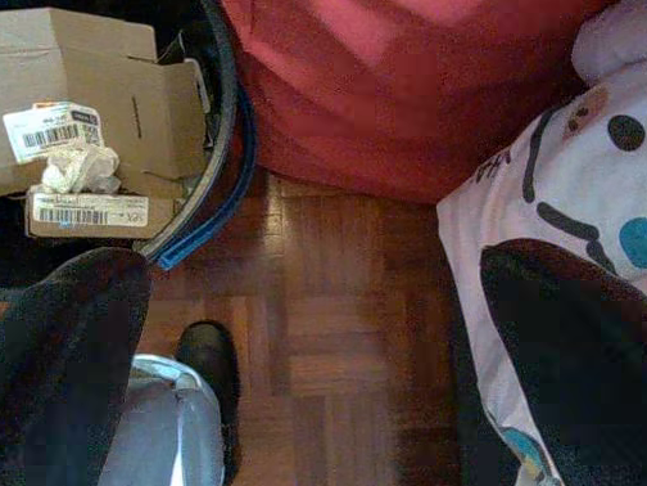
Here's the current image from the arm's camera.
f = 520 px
Give the depth of the crumpled white scrap at 80,167 relative to the camera. Reply in plain English.
About 47.4 cm.
How much distance lies between the crumpled white scrap at 80,167 and the folded cardboard box at 58,94, point to point? Reply in plain English.
About 7.2 cm apart.
Estimate how far from the lens the surface at 267,360 is. Reply in plain English.
About 63.1 cm from the camera.
